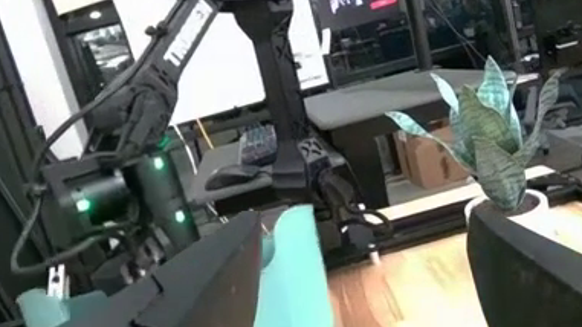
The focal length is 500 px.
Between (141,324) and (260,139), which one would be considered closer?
(141,324)

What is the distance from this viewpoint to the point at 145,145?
1.532 feet

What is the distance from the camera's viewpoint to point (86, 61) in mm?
3392

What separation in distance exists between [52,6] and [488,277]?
12.044ft

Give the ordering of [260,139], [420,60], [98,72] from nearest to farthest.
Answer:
[260,139]
[420,60]
[98,72]

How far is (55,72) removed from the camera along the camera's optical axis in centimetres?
325.5

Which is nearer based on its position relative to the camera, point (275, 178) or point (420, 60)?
point (275, 178)

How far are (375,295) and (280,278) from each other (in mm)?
202

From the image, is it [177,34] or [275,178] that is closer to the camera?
[177,34]

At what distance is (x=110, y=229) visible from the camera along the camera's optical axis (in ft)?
1.49

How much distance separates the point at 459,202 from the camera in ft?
2.53

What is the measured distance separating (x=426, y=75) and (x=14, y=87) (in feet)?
3.44

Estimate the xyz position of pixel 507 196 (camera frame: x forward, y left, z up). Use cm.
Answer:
(55.3, -25.0, -3.8)

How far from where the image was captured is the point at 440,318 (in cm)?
52.0

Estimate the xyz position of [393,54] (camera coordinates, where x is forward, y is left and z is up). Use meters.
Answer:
(3.328, -0.707, 0.752)

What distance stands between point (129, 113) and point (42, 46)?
314.4cm

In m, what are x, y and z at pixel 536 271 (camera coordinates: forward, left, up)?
(0.075, -0.038, -0.017)

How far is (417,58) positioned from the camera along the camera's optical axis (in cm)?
151.5

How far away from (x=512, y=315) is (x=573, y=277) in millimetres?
17

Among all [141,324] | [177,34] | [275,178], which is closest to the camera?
[141,324]

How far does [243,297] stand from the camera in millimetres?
90

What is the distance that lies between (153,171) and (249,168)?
2.107 feet

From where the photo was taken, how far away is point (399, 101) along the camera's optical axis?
1103 millimetres
